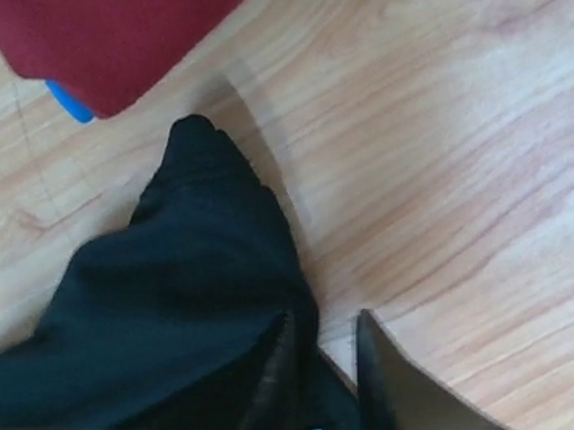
I want to know how far the surface at <248, 162> is from the camera. A rough figure will do.

~150 millimeters

What's the distance from my viewpoint to the surface at <544, 76>? A rough figure will do.

~133 millimeters

Which object lies further away from the lens, the surface at <243, 10> or the surface at <23, 290>?

the surface at <23, 290>

So how far is the surface at <248, 162> from the surface at <544, 76>? A rough figure will do.

~69 millimeters

From where the camera sits, does the surface at <109, 49> lie nearer than the surface at <382, 272>? Return a boolean.

true

